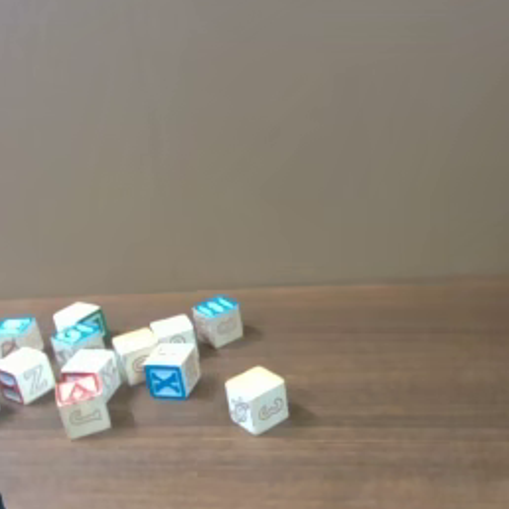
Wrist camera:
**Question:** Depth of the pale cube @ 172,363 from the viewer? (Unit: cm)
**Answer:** Its depth is about 45.7 cm.

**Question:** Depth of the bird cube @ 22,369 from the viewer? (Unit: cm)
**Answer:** Its depth is about 47.3 cm.

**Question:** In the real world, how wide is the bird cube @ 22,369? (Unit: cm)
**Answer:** That'd be about 3.9 cm.

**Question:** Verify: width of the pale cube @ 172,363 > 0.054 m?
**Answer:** nope

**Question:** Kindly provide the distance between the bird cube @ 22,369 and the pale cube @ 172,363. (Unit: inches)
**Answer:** approx 4.6 in

